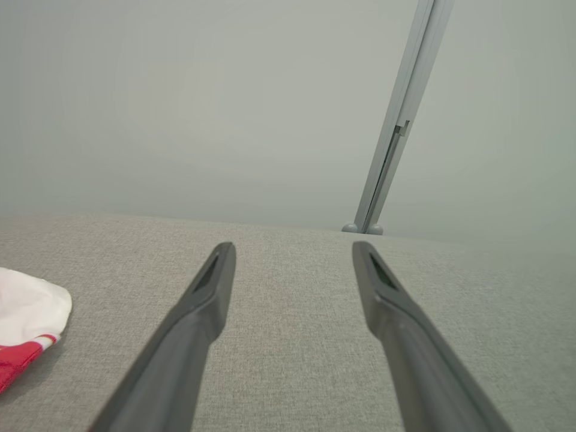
**Question:** I'm trying to figure out how much farther back the point at x=461, y=125 is than the point at x=94, y=74. Any idea in metres? No need to be exact.
**Answer:** approx. 0.12 m

**Question:** Depth to the point at x=2, y=175, please. (in metres) No need to be exact.
**Answer:** approx. 0.59 m

**Question:** Depth of the point at x=237, y=405 from the viewer in metres? No need to be exact.
**Answer:** approx. 0.18 m

**Question:** With the point at x=2, y=117 as zero, what's the depth of the point at x=569, y=194 in metres? No need to be exact.
**Answer:** approx. 0.20 m

**Question:** How far back from the lens is the point at x=254, y=112 in metres? No need to be exact.
**Answer:** approx. 0.59 m

**Question:** Distance, the point at x=94, y=74 to the point at x=569, y=194 in metres? No need to be exact.
**Answer:** approx. 1.14 m

